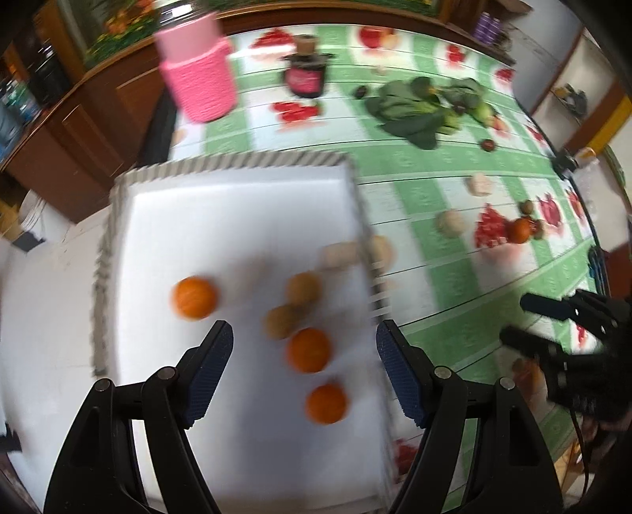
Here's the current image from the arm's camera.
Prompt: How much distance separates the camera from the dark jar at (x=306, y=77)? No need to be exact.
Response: 25 centimeters

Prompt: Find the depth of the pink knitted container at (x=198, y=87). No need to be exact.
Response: 21 centimeters

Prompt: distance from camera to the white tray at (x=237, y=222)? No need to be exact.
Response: 21 centimeters

